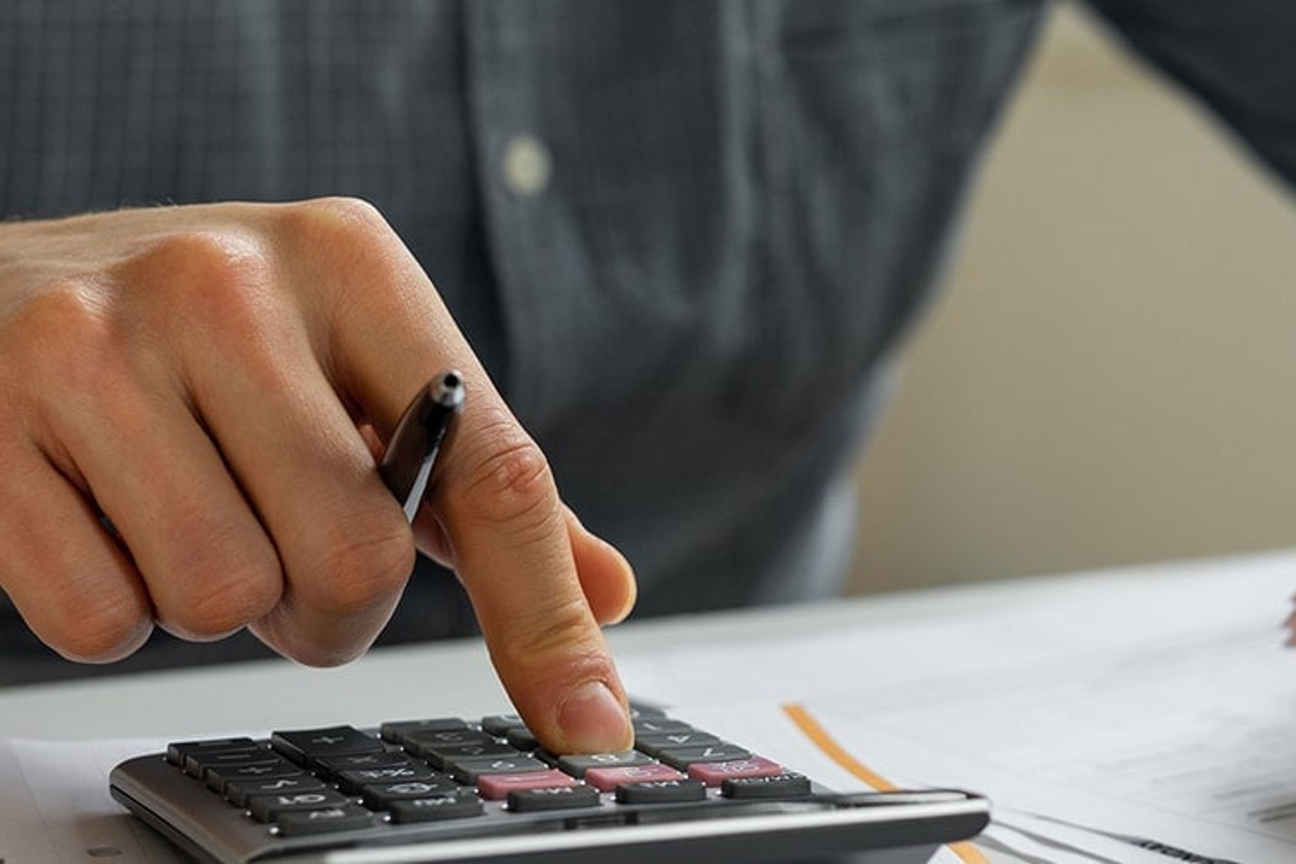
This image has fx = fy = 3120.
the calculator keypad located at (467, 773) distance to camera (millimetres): 491
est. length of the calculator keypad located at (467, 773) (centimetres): 10.0
